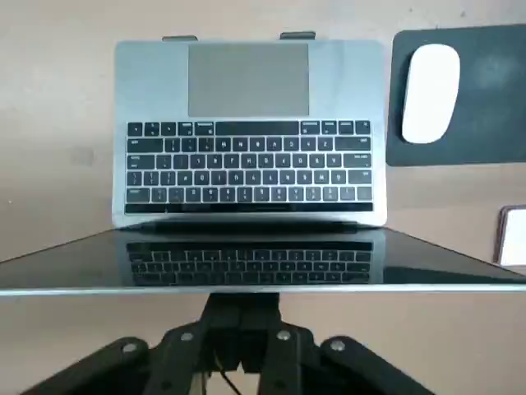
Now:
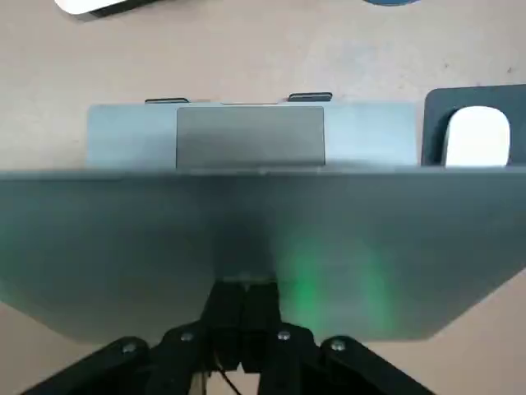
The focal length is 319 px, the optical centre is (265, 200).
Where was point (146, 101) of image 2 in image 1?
[163, 39]
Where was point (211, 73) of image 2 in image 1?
[215, 18]
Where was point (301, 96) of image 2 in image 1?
[290, 35]
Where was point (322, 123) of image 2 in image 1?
[307, 58]
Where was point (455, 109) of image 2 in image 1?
[417, 48]
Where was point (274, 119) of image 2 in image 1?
[267, 55]
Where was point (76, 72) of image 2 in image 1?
[102, 17]
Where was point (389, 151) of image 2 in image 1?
[361, 80]
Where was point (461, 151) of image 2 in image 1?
[421, 83]
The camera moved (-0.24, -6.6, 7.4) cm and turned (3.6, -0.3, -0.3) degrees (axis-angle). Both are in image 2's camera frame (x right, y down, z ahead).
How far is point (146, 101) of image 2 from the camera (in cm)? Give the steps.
Match in image 1: (163, 39)
Lens distortion: small
Without the rotation = (163, 39) rotated by (-3.6, 0.3, 0.3) degrees = (169, 63)
Disparity in y = 63 − 101 = -38 px
Pixels from centre = 63 − 200 = -137 px
Depth = (focal length × move down − pixels from centre × move ahead) / disparity = (319 × (-6.6) − (-137) × 7.4) / (-38) = (-2105.4 − (-1013.8)) / (-38) = -1091.6 / (-38) = 28.7 cm
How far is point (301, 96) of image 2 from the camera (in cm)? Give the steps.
Match in image 1: (290, 35)
Lens distortion: small
Without the rotation = (290, 35) rotated by (-3.6, 0.3, 0.3) degrees = (292, 60)
Disparity in y = 60 − 96 = -36 px
Pixels from centre = 60 − 200 = -140 px
Depth = (focal length × move down − pixels from centre × move ahead) / disparity = (319 × (-6.6) − (-140) × 7.4) / (-36) = (-2105.4 − (-1036)) / (-36) = -1069.4 / (-36) = 29.7 cm
